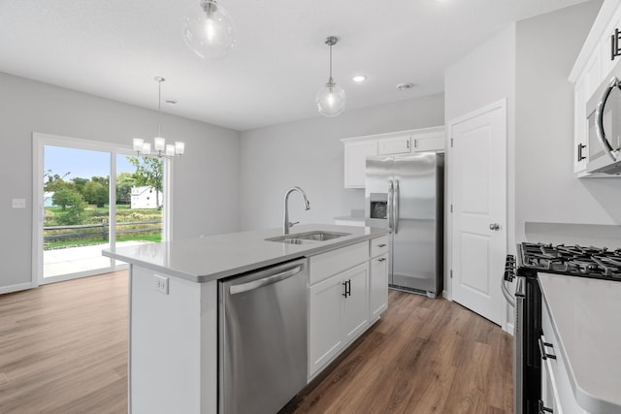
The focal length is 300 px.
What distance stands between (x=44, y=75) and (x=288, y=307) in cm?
448

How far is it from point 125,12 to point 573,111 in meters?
3.78

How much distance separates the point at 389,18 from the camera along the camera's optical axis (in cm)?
267

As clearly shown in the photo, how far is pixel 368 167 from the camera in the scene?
4.33m

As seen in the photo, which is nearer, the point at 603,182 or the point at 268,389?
the point at 268,389

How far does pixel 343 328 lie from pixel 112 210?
14.4 ft

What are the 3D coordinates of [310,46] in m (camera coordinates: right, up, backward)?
(0.00, 1.66, -3.12)

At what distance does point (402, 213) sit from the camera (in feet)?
12.9

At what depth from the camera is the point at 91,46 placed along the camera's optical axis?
10.2 feet

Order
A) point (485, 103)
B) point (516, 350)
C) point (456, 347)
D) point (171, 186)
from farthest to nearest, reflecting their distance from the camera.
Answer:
point (171, 186), point (485, 103), point (456, 347), point (516, 350)

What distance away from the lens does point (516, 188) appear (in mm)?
2684

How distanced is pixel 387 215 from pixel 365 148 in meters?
1.21

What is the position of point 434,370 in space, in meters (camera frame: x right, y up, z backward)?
(0.86, -1.14, -2.11)

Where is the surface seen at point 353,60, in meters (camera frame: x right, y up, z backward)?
(0.49, 1.66, -3.44)

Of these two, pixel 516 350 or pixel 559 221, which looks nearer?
pixel 516 350

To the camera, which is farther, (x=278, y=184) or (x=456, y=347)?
(x=278, y=184)

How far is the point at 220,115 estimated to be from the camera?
18.8ft

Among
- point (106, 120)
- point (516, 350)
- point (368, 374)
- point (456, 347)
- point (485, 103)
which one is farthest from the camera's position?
point (106, 120)

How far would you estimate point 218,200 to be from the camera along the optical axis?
21.3ft

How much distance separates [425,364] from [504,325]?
42.7 inches

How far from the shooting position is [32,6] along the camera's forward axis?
2471 millimetres

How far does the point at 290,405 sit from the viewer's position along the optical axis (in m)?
1.76

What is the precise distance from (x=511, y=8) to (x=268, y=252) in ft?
9.19
